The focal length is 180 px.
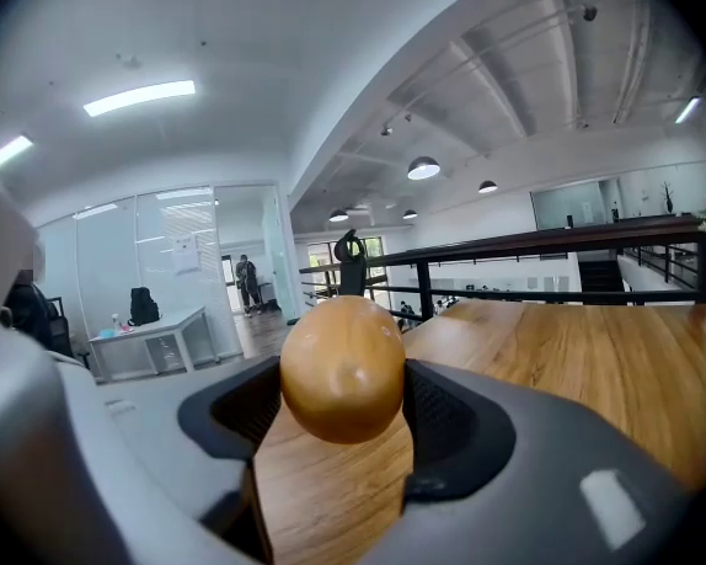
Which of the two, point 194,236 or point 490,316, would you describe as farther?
point 194,236

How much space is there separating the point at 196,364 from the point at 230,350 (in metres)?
0.531

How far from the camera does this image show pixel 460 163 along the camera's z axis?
4366mm

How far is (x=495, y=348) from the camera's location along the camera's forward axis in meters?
0.362

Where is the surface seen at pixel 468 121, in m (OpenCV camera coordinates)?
(2.470, -3.294, 2.744)

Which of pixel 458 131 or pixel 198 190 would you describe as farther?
pixel 458 131

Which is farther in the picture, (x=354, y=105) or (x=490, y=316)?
(x=354, y=105)

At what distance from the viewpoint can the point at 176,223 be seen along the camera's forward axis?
1754 mm

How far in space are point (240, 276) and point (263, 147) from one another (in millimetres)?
3508

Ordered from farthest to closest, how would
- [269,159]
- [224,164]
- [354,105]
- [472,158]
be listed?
[472,158]
[269,159]
[224,164]
[354,105]

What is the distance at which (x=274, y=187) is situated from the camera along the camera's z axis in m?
2.452

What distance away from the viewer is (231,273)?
476.8cm

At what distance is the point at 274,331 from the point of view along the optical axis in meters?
3.031

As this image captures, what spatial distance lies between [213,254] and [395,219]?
530.5 centimetres

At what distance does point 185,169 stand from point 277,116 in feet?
5.225

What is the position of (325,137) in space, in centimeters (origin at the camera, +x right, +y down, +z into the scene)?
(-24.0, -133.9, 141.4)

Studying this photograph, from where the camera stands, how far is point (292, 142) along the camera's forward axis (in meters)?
2.168

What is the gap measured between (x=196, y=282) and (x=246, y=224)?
3.030 meters

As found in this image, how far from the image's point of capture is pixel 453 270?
19.875ft

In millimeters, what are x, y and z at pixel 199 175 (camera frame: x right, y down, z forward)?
(-2093, -1454, 1828)

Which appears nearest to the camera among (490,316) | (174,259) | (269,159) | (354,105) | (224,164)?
(490,316)

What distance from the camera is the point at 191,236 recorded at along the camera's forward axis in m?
1.880

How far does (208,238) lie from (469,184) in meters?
6.419
